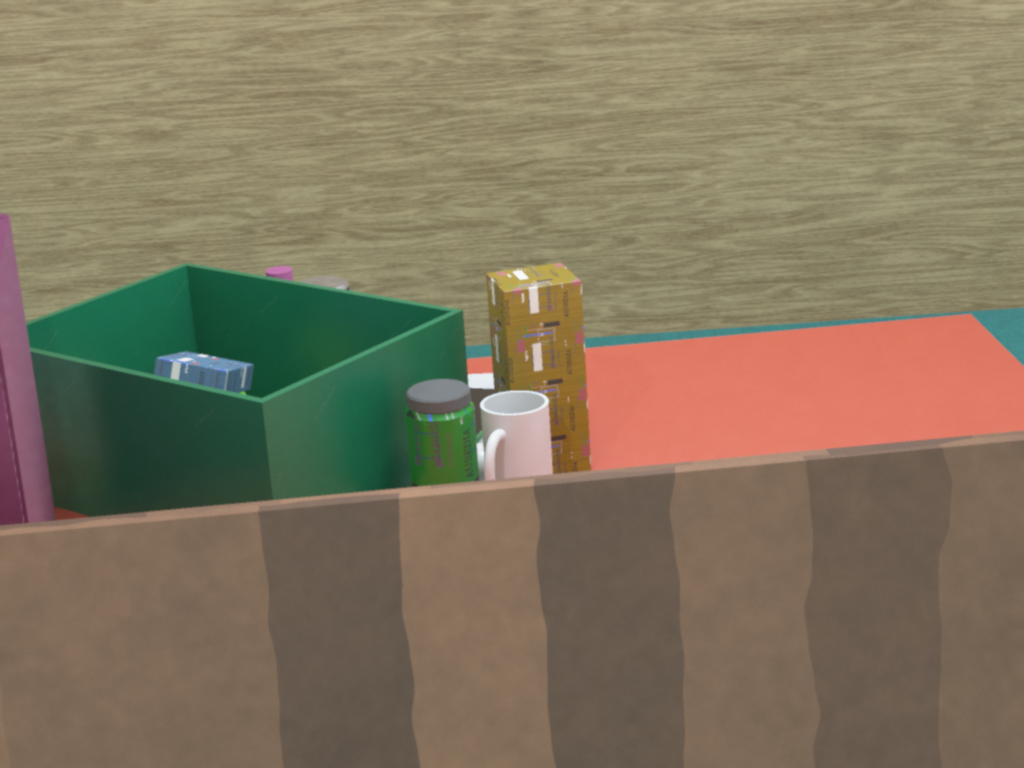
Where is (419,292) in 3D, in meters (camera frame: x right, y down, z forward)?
(-0.215, -0.213, 4.675)

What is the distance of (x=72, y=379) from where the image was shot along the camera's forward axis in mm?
1992

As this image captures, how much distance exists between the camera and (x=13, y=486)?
1.681 m

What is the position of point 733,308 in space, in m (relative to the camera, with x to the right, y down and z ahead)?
(0.520, -0.177, 4.711)

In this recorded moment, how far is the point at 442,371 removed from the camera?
6.713 ft

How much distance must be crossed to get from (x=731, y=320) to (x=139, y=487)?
2.889m

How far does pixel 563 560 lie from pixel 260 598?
0.240m

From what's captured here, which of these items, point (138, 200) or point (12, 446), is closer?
point (12, 446)

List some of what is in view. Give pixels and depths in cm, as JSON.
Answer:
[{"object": "box", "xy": [206, 371], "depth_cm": 206.0}, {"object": "jar", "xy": [441, 433], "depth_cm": 193.7}]

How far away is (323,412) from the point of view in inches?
75.06

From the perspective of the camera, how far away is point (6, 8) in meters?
4.425

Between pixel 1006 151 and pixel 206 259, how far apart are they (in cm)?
185.4

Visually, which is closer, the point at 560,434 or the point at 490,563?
the point at 490,563

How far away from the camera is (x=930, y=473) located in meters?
1.591

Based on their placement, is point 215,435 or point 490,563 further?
point 215,435

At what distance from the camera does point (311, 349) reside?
2.198 metres

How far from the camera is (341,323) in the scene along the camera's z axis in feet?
7.078

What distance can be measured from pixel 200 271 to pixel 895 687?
38.63 inches
